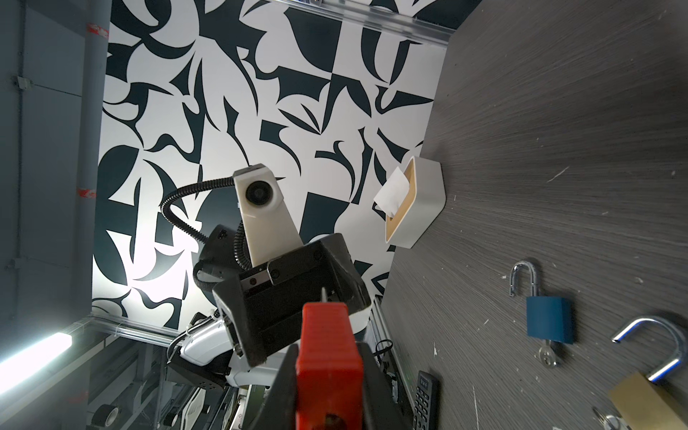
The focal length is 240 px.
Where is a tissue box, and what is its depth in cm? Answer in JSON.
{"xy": [421, 206], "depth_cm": 46.9}
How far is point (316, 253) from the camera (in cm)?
21.5
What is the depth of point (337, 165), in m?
0.737
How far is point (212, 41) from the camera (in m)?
0.685
